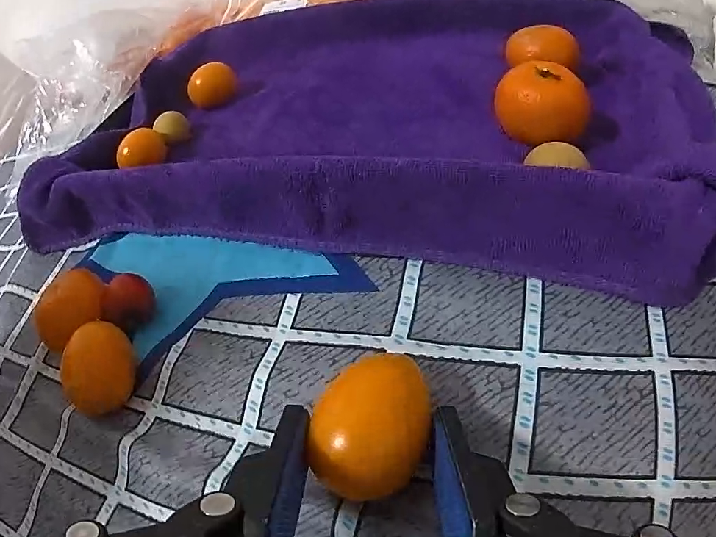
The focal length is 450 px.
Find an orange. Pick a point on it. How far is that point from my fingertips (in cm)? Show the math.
Where the fingertips would meet: pixel (372, 429), depth ≈ 12.9 cm
Orange: pixel (370, 419), depth ≈ 10.4 cm
Ahead = object depth - fingertip depth = 10.4 - 12.9 = -2.5 cm
Right of the fingertips ≈ -0.1 cm
Down from the fingertips ≈ -0.9 cm
Straight-line distance = √(ahead² + right² + down²) = √((-2.5)² + (-0.1)² + (-0.9)²) = 2.7 cm
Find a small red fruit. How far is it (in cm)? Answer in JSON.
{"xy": [129, 300], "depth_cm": 16.9}
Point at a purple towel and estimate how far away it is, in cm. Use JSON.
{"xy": [358, 137], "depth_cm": 21.5}
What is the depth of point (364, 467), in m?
0.101
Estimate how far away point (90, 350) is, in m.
0.143
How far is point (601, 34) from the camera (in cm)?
21.9
